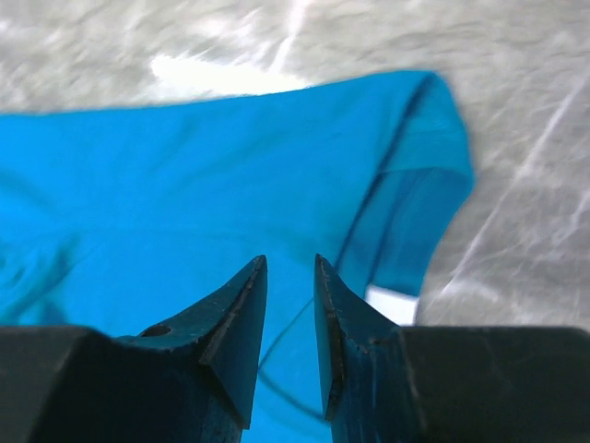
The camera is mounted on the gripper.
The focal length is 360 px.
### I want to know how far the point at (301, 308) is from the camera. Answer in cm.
Depth: 19.1 cm.

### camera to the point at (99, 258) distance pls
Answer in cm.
22.2 cm from the camera.

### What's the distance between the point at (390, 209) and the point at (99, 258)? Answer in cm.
They're about 17.8 cm apart.

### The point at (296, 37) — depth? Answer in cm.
Looks like 15.7 cm.

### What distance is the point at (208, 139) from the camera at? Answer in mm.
Maybe 177 mm.

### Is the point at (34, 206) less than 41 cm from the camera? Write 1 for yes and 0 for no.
1

